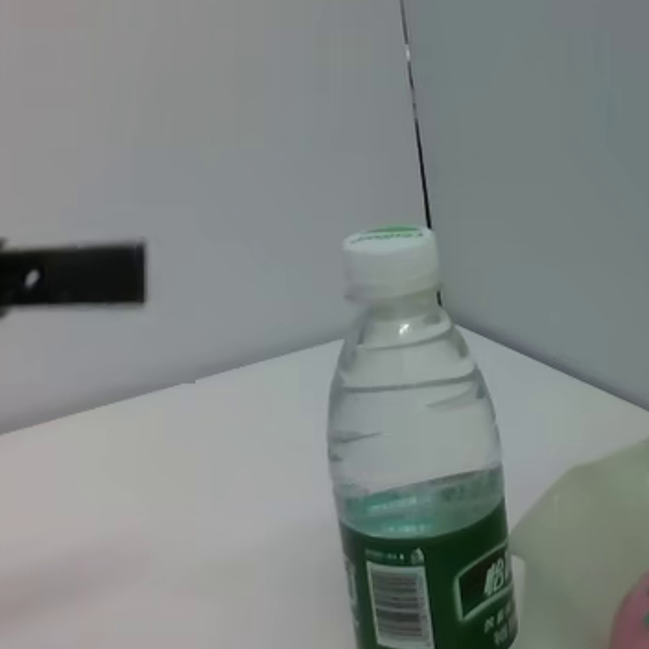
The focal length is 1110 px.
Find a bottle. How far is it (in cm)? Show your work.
Pixel: (413, 421)
Edges: (331, 464), (498, 445)
Size in the image = √((498 − 331)² + (464 − 445)²) = 168 px
Real size ≈ 5.7 cm
Distance = focal length × real size ÷ size in the image = 1110 × 5.7 ÷ 168 = 37.7 cm
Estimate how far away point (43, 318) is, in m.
0.74
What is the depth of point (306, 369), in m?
0.79
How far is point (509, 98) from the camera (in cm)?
71.5
